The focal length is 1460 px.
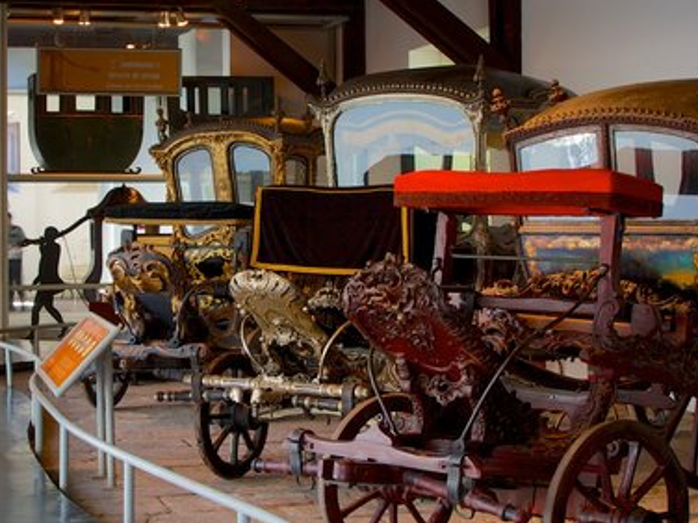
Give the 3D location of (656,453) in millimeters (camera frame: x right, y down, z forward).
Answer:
(1125, 708, 5424)

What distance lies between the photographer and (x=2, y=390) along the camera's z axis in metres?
11.9

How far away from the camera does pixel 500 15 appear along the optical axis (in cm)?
1445

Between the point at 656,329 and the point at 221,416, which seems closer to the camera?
the point at 656,329

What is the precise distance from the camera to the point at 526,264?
25.2 feet

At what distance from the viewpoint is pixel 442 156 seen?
9100 mm

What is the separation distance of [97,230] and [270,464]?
24.8 ft

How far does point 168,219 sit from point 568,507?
5.14 m

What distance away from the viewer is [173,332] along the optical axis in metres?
9.52

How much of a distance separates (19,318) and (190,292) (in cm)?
1077

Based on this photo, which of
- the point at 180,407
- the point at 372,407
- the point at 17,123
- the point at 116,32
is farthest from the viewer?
the point at 17,123

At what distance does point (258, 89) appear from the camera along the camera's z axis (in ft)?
58.8

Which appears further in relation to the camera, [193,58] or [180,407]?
[193,58]

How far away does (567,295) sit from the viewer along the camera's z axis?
629cm

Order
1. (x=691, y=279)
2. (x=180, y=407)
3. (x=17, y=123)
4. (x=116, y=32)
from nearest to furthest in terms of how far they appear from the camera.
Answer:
(x=691, y=279) → (x=180, y=407) → (x=116, y=32) → (x=17, y=123)

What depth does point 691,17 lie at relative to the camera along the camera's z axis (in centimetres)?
1156

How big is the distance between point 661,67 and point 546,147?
4291 millimetres

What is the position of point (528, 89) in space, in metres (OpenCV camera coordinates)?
(1.21, -1.16, 10.02)

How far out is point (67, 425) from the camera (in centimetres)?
674

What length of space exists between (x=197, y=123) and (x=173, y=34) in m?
4.91

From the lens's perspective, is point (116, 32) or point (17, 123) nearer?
point (116, 32)

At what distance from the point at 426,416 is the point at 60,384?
234cm

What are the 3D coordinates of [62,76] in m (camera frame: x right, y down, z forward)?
(-3.13, -2.01, 15.74)
